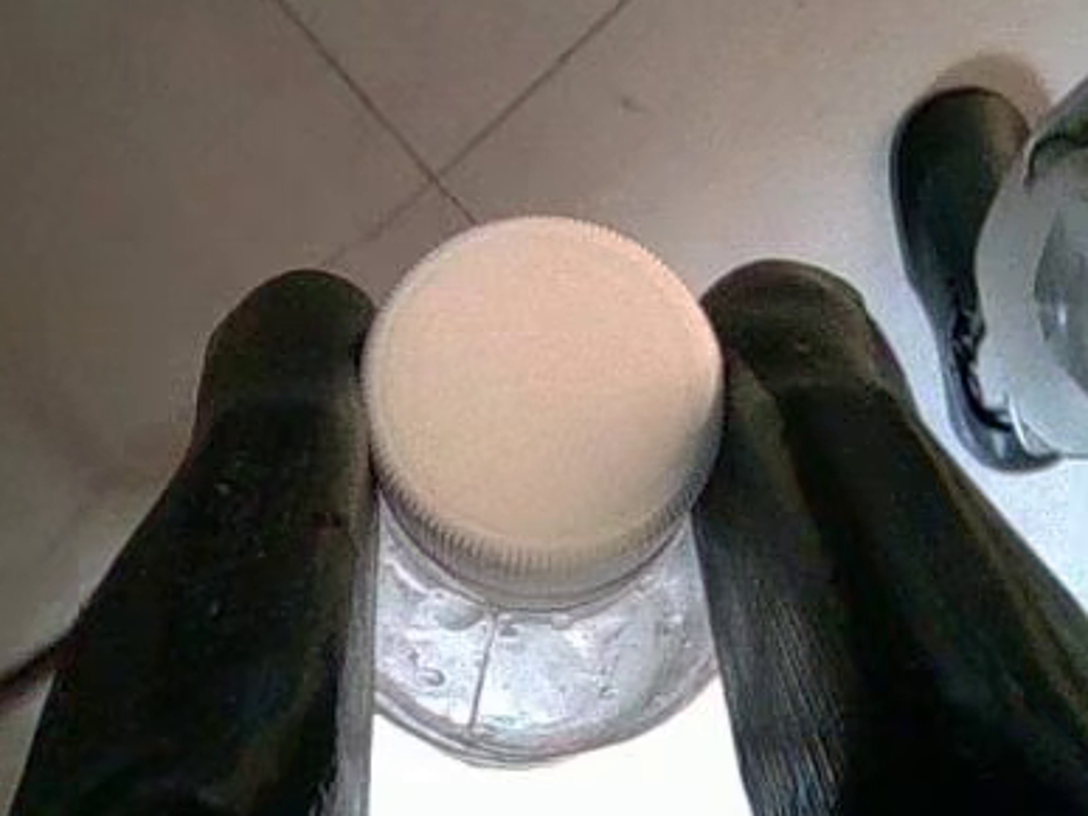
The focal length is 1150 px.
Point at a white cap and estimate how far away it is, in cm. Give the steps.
Location: (541, 364)
Endpoints: (399, 286), (680, 520)
Apparent span = sqrt((680 - 399)^2 + (520 - 286)^2) = 366 px
Actual span: about 2.7 cm
Depth = focal length * actual span / apparent span = 1150 * 2.7 / 366 = 8.5 cm
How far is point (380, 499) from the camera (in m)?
0.09
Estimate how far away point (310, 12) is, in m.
0.65
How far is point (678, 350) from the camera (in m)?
0.09
